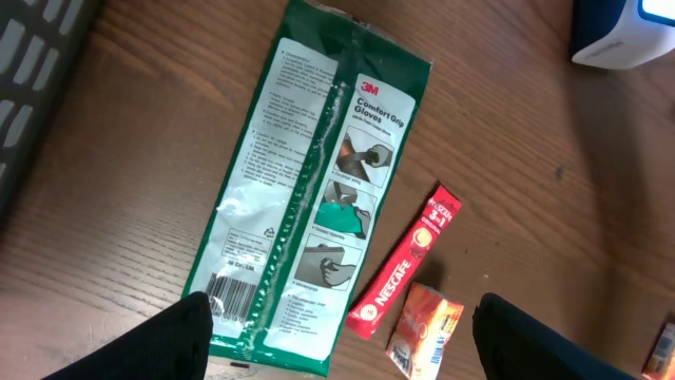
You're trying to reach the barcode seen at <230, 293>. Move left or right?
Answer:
left
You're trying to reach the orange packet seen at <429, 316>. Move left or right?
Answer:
right
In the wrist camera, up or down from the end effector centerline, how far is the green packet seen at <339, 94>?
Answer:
up by 1.9 centimetres
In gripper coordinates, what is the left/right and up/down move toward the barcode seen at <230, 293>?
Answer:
left by 8.6 centimetres and down by 11.9 centimetres
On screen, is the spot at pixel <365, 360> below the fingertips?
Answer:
yes
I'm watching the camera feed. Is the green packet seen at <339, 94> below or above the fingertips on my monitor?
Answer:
above
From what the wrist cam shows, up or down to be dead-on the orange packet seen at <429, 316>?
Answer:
down
